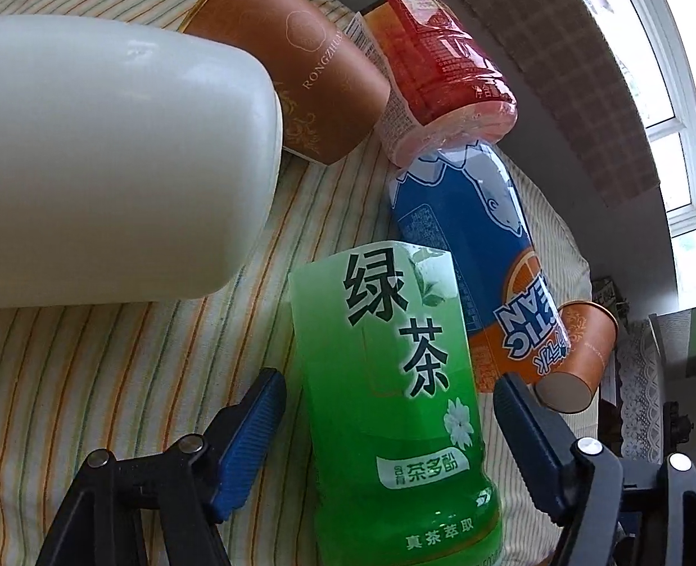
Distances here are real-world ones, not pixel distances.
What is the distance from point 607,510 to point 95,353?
13.9 centimetres

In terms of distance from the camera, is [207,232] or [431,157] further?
[431,157]

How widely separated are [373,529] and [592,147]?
0.556 meters

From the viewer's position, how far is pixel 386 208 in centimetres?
18.7

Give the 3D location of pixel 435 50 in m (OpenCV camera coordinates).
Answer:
(0.041, -0.118, 0.143)

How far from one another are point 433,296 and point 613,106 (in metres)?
0.474

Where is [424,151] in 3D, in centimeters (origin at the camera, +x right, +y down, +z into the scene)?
(3.6, -6.4, 15.7)

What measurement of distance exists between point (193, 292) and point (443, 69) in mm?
148

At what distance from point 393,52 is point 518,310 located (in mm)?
146

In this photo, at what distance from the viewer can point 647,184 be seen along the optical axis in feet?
1.357

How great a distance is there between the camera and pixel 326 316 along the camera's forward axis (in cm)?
10.1

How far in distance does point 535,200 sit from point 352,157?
0.944 feet

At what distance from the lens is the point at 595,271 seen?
2.233 ft

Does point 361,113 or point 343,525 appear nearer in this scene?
point 343,525

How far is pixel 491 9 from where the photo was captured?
27.2 centimetres

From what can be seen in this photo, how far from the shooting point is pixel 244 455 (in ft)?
0.263

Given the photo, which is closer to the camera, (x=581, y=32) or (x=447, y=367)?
(x=447, y=367)

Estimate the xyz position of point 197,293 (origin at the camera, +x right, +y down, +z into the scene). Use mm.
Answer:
(-39, 3, 84)

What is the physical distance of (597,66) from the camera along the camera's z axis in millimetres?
287

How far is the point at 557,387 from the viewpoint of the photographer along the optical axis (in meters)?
0.228

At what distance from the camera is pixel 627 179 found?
423 mm

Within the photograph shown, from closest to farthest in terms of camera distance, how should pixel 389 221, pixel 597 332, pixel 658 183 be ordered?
pixel 389 221 < pixel 597 332 < pixel 658 183

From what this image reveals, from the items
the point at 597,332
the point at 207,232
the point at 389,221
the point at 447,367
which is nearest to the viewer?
the point at 207,232
